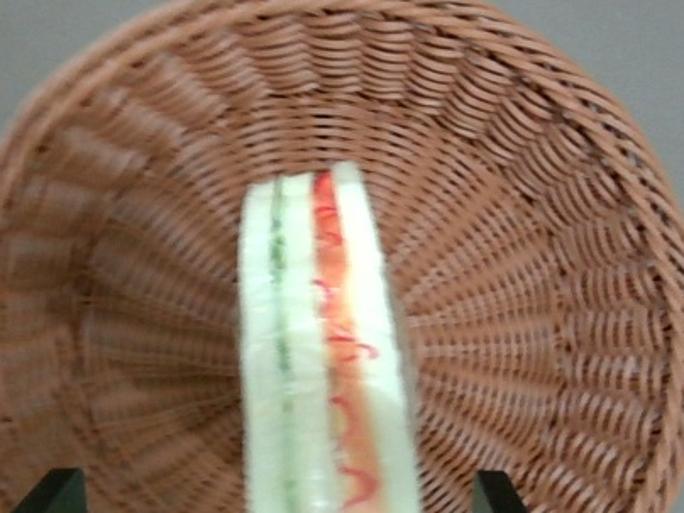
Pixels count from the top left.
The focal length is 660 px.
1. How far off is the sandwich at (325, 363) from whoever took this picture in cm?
20.0 cm
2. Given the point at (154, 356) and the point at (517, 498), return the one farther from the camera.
the point at (154, 356)
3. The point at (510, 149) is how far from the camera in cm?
27.7 cm
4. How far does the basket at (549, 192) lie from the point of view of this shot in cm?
27.8 cm
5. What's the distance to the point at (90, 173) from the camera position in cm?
26.1 cm
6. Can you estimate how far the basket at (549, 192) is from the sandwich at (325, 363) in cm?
13.5 cm
